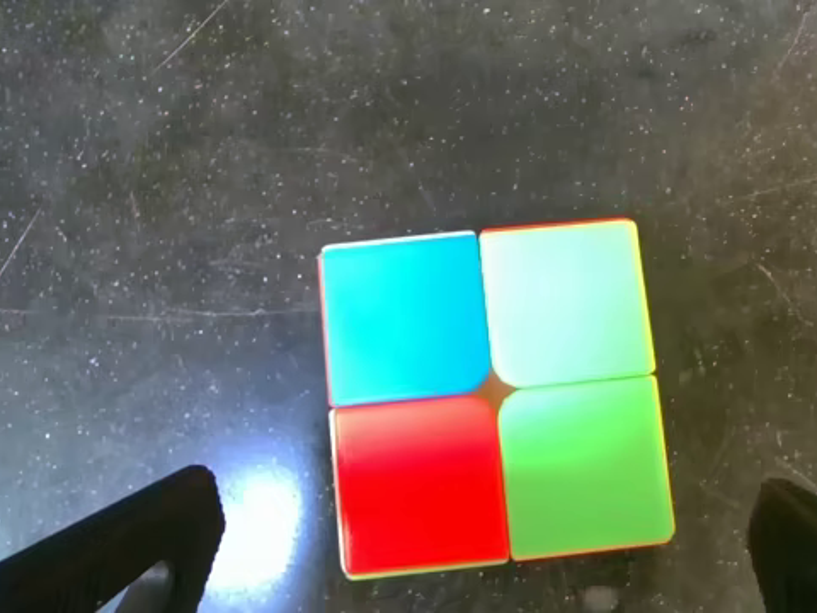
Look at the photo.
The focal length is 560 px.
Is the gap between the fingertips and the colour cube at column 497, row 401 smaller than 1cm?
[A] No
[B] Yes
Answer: [A]
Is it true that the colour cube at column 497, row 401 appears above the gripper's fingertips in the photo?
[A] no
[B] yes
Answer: [B]
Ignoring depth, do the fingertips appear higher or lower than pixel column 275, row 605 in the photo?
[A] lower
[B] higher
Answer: [B]
